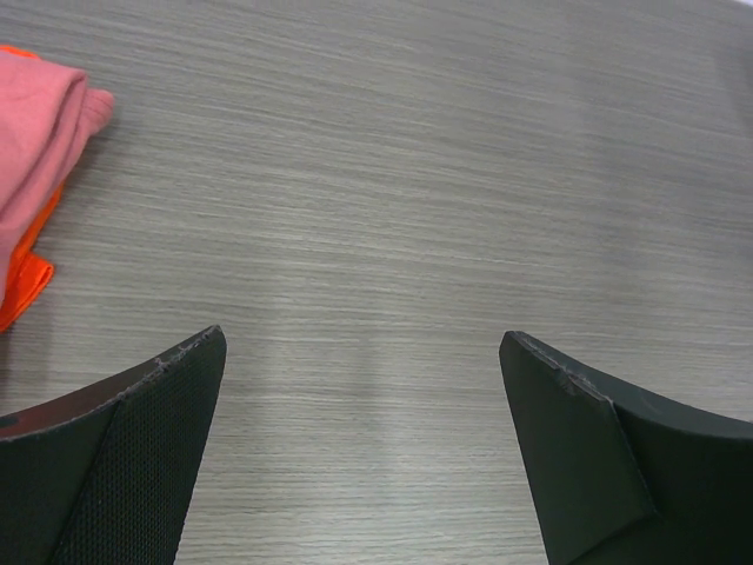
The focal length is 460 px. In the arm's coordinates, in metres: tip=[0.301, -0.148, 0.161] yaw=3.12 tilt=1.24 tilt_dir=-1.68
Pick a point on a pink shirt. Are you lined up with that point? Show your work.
Pink shirt: pixel (34, 153)
Going straight down, the gripper lands at: (309, 394)
Offset right in the image ≈ -0.153 m
Offset up in the image ≈ 0.110 m
Image right, in the arm's axes = (cos(yaw), sin(yaw)) = (cos(3.12), sin(3.12)) = (-1.000, 0.022)
Image up, in the arm's axes = (-sin(yaw), cos(yaw)) = (-0.022, -1.000)
Move = offset right × image right + offset up × image up = -0.153 × (-1.000, 0.022) + 0.110 × (-0.022, -1.000) = (0.151, -0.113) m
Target = tip + move = (0.301, -0.148) + (0.151, -0.113) = (0.452, -0.261) m
Distance to move = √(0.151² + (-0.113)²) = 0.189 m
Lined up (within 0.02 m)? 0.189 ≥ 0.02, so no
